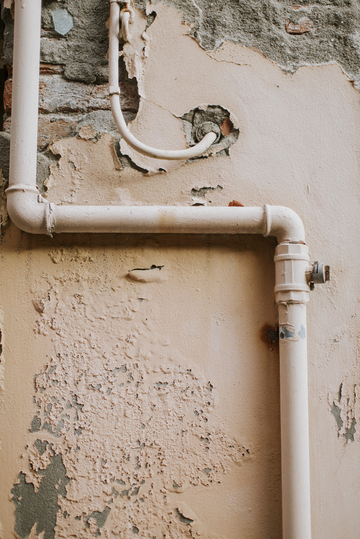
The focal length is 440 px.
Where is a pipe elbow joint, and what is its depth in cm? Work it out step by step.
Location: (27, 209)
Edges: (10, 185), (48, 235)
Apparent span = √((48 − 10)² + (235 − 185)²) = 63 px
Actual span ≈ 9.2 cm
Depth = focal length × actual span / apparent span = 440 × 9.2 / 63 = 64.3 cm
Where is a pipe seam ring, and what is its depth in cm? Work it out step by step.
Location: (292, 288)
Edges: (274, 288), (309, 288)
Apparent span = 309 − 274 = 35 px
Actual span ≈ 5.1 cm
Depth = focal length × actual span / apparent span = 440 × 5.1 / 35 = 64.1 cm
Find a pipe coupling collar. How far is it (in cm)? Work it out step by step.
Location: (21, 188)
Edges: (5, 189), (38, 189)
Apparent span = 38 − 5 = 33 px
Actual span ≈ 4.8 cm
Depth = focal length × actual span / apparent span = 440 × 4.8 / 33 = 64.0 cm
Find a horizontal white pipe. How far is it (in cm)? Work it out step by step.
Location: (149, 217)
Edges: (8, 210), (302, 226)
Apparent span = √((302 − 8)² + (226 − 210)²) = 294 px
Actual span ≈ 43.9 cm
Depth = focal length × actual span / apparent span = 440 × 43.9 / 294 = 65.7 cm
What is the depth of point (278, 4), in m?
0.725
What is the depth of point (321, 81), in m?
0.720
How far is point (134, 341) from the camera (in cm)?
68.0
